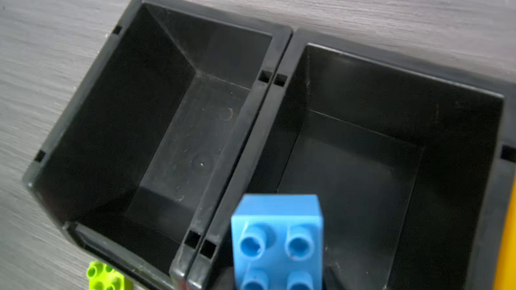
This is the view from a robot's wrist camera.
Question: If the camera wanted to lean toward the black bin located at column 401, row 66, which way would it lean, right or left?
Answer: right

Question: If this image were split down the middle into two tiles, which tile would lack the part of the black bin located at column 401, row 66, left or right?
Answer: left

